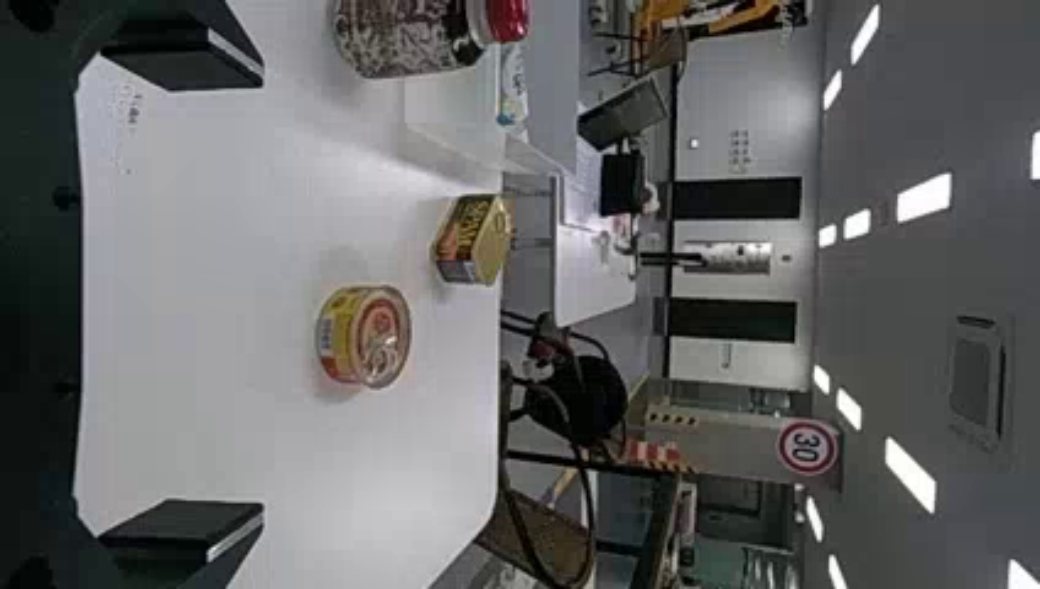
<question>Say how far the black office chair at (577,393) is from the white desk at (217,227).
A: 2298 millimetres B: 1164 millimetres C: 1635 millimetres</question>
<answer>C: 1635 millimetres</answer>
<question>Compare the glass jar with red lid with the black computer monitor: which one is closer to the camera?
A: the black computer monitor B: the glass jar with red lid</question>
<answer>B: the glass jar with red lid</answer>
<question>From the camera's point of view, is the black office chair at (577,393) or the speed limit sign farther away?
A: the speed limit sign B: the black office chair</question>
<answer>A: the speed limit sign</answer>
